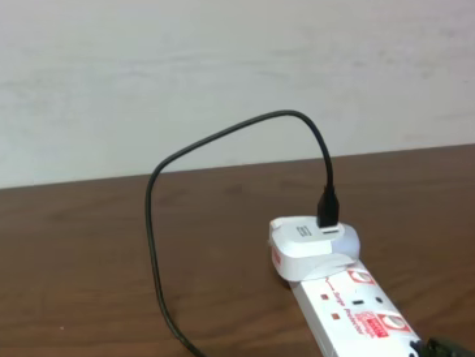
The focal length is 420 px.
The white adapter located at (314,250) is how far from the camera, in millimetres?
337

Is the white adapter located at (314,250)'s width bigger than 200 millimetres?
no

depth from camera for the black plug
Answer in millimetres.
345

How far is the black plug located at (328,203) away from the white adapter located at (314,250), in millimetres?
41

